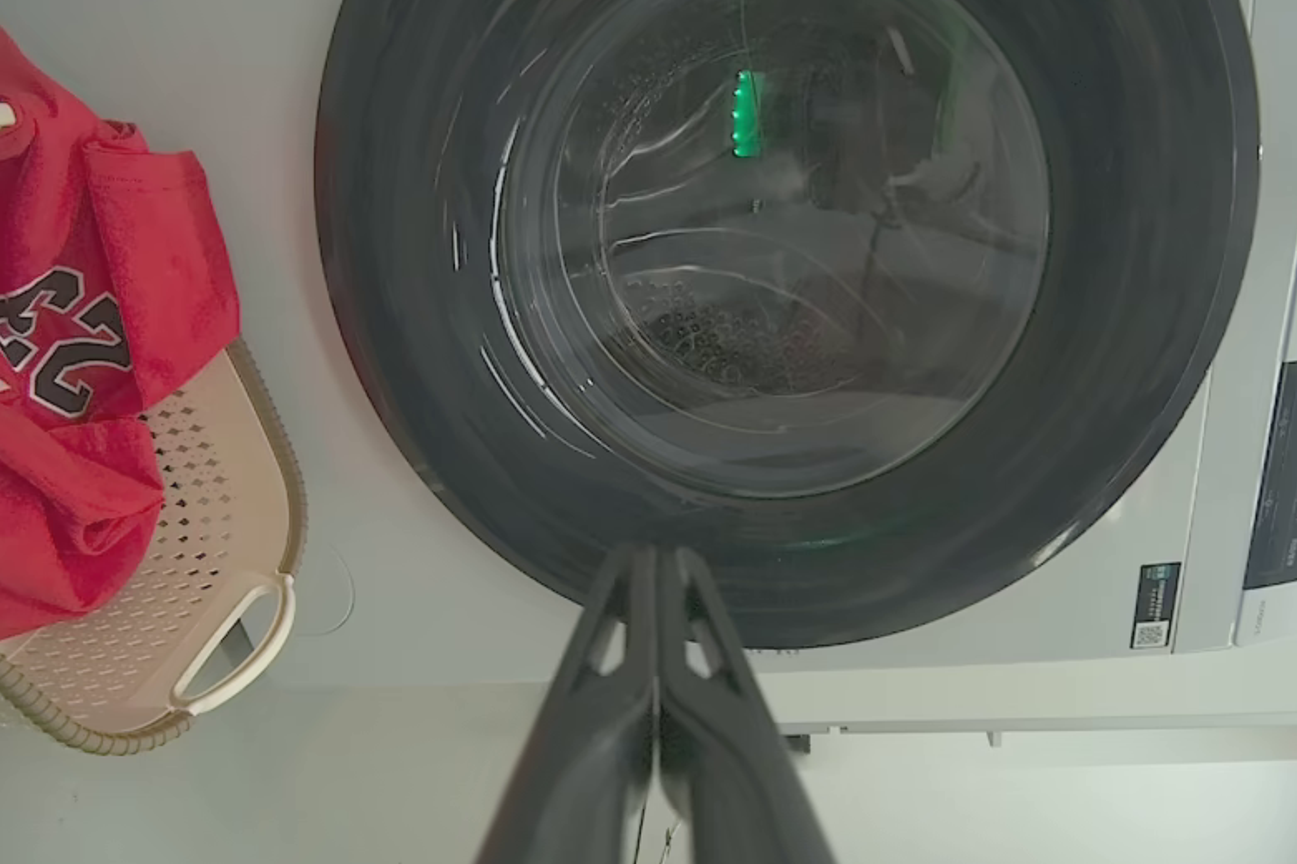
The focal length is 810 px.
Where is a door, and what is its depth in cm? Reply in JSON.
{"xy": [786, 236], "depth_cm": 48.8}
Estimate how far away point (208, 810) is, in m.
0.616
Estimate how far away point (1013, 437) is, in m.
0.457
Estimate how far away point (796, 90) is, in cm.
45.2
